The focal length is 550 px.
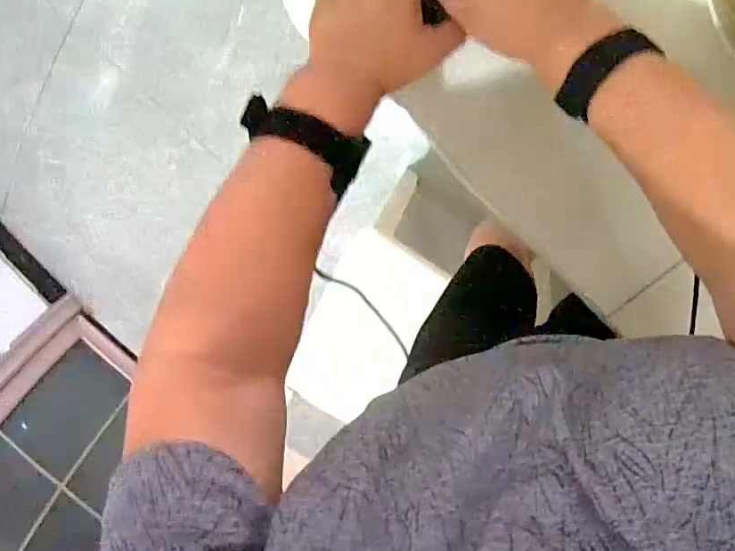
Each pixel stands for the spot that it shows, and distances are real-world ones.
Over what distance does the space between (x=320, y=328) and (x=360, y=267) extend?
7.78 inches

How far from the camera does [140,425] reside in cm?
26.1

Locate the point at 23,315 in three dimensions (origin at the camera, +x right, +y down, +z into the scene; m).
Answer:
(-1.073, 0.099, 1.446)

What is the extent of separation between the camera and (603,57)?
0.932ft

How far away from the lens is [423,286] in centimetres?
77.1

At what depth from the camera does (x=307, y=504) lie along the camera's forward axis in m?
0.218

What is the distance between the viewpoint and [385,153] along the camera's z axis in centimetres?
128.6

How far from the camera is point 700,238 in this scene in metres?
0.244

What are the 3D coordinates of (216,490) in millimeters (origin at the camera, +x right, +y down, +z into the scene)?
(-70, 93, 224)

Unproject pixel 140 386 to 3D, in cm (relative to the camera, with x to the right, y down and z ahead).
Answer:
(-12.3, 5.6, 27.1)

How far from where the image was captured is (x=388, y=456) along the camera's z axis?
258 mm

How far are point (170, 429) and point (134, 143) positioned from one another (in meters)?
1.262

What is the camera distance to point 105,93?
1306mm

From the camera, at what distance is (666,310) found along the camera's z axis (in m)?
0.454
